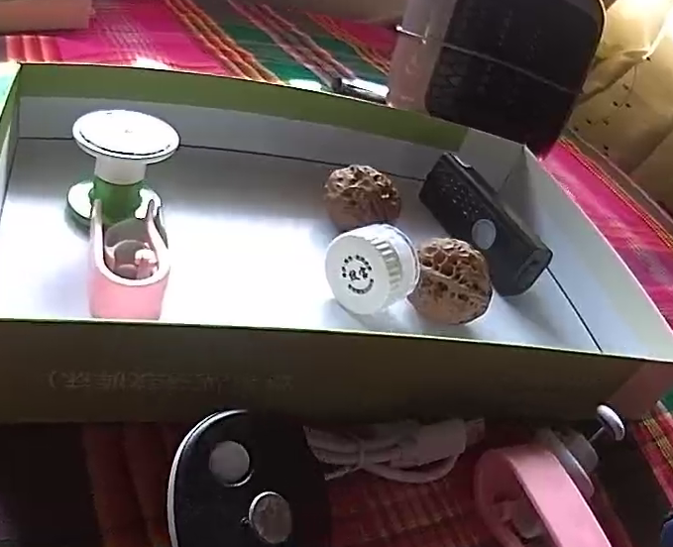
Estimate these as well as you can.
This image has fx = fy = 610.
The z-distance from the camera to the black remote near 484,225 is 10.0 inches.
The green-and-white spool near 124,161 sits 6.9 inches from the camera.
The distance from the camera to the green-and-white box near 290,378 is 5.7 inches.
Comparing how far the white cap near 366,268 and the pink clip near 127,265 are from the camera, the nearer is the pink clip.
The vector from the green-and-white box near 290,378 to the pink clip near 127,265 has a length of 2.4 inches.
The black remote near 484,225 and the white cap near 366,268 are 3.2 inches apart.
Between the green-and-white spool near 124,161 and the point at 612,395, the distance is 7.0 inches.
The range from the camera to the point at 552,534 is 5.3 inches.
